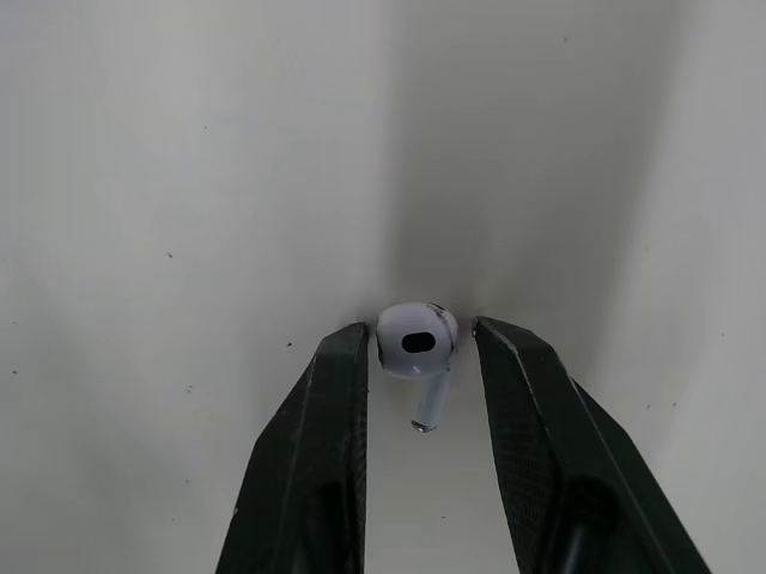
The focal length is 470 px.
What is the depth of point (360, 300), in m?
0.098
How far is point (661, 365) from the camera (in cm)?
10.7
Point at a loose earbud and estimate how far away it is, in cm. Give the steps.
Location: (414, 340)
Opposite edges: (383, 367), (450, 367)
Size in pixels = 450 − 383 = 67 px
Physical size ≈ 1.4 cm
Distance from the camera = focal length × physical size / size in pixels = 470 × 1.4 / 67 = 9.8 cm
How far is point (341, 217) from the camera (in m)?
0.090
